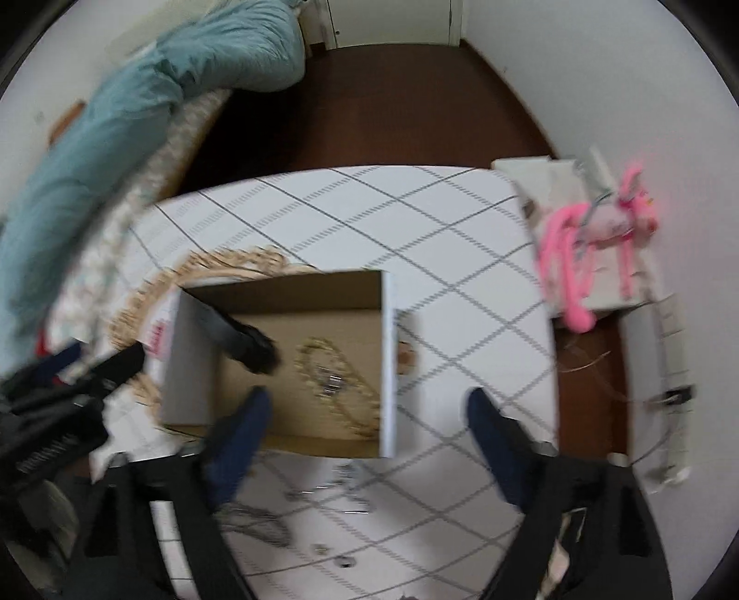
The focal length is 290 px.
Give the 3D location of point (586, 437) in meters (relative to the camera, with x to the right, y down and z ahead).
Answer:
(0.600, 0.339, 0.552)

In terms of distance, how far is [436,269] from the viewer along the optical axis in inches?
10.36

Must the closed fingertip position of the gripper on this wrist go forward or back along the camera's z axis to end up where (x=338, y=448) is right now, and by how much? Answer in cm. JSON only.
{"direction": "forward", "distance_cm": 4.9}

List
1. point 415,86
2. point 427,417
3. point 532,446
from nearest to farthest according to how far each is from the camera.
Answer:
point 532,446
point 427,417
point 415,86

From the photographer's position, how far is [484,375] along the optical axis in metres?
0.229

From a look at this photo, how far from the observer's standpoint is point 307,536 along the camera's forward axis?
7.76 inches

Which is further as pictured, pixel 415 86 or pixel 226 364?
pixel 415 86

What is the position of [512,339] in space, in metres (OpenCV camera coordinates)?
(0.132, 0.023, 0.235)

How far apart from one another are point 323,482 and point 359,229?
0.806 ft

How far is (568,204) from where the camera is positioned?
1.781ft

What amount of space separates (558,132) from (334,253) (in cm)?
103.0

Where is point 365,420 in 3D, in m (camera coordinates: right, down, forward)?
(-0.002, 0.088, 0.225)

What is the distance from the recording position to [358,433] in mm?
221

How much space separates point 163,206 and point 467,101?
4.366 feet

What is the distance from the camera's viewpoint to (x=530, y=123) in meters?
0.864

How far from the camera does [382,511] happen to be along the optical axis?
201mm

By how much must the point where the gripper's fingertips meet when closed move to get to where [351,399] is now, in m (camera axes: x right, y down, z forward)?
(-0.014, 0.036, 0.102)

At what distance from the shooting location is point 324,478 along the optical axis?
0.215m

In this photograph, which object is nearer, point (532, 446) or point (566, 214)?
point (532, 446)

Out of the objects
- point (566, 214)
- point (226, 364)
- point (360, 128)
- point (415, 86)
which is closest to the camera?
point (226, 364)

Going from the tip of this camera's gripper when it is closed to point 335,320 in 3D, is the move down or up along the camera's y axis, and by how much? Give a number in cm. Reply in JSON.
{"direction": "up", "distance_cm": 3.0}

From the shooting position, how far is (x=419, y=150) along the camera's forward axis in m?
0.916

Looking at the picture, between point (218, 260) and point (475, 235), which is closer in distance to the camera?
point (475, 235)

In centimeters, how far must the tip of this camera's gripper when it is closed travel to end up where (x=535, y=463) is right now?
8.1

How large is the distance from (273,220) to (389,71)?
1.518m

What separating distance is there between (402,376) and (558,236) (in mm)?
533

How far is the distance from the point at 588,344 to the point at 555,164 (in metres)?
0.502
